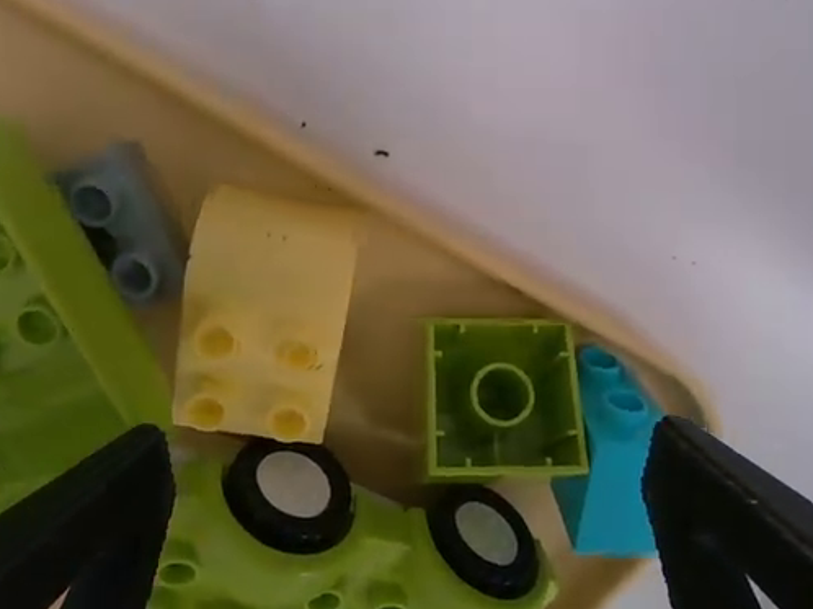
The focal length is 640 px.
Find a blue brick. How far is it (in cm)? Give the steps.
Position in the image: (619, 456)
Edge pixels: (601, 555), (613, 356)
Size in pixels = sqrt((613 - 601)**2 + (555 - 356)**2) = 199 px
Physical size ~ 4.2 cm
Depth = focal length * physical size / size in pixels = 640 * 4.2 / 199 = 13.5 cm
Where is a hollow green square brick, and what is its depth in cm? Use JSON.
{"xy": [503, 400], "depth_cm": 13.9}
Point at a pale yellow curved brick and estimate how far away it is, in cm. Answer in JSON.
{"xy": [266, 311], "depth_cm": 12.3}
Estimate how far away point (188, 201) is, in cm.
13.6
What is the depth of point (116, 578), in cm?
8.0
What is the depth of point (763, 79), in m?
0.136
